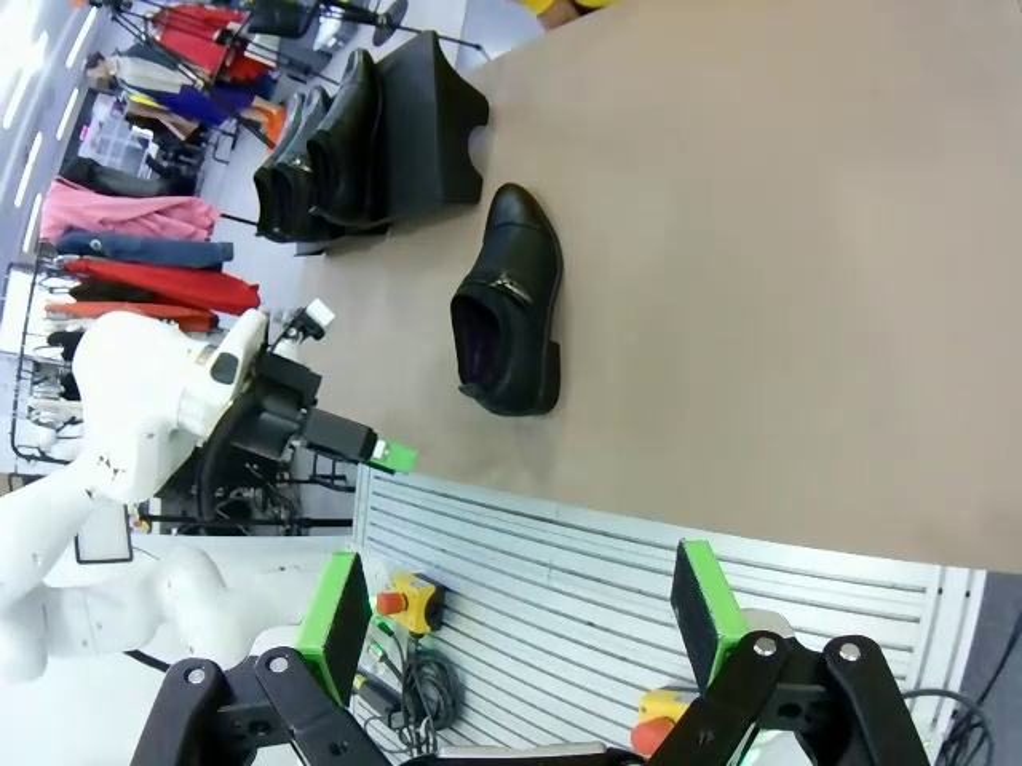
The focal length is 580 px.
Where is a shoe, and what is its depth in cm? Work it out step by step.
Pixel: (502, 307)
Opposite edges: (454, 298), (555, 301)
Span in pixels = √((555 − 454)² + (301 − 298)²) = 101 px
Real span ≈ 10.3 cm
Distance from the camera = focal length × real span / span in pixels = 580 × 10.3 / 101 = 59.1 cm
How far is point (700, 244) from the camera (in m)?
0.505
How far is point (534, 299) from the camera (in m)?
0.570
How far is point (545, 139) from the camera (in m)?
0.661
